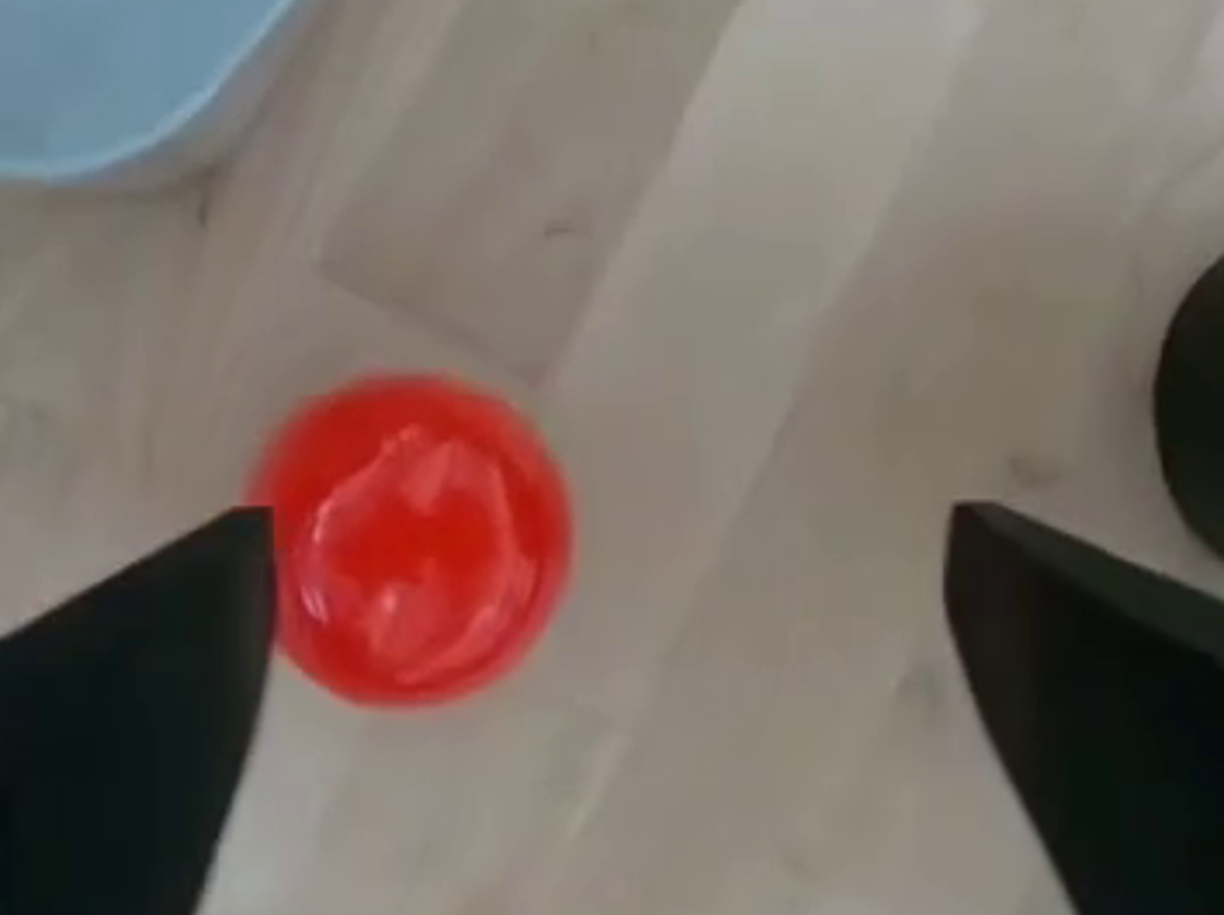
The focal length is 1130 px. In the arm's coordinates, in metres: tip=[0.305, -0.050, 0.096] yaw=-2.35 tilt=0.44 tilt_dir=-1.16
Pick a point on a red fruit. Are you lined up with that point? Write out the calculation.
Red fruit: at (410, 538)
Spot straight below the gripper: (495, 497)
Gap right in the image ~ -0.013 m
Gap up in the image ~ -0.006 m
Image right, in the arm's axes = (cos(yaw), sin(yaw)) = (cos(-2.35), sin(-2.35)) = (-0.703, -0.711)
Image up, in the arm's axes = (-sin(yaw), cos(yaw)) = (0.711, -0.703)
Move = gap right * image right + gap up * image up = -0.013 * (-0.703, -0.711) + (-0.006) * (0.711, -0.703) = (0.005, 0.013) m
Target = tip + move = (0.305, -0.050) + (0.005, 0.013) = (0.310, -0.037) m
Distance to move = sqrt(0.005**2 + 0.013**2) = 0.014 m
Lined up (within 0.02 m)? 0.014 < 0.02, so yes
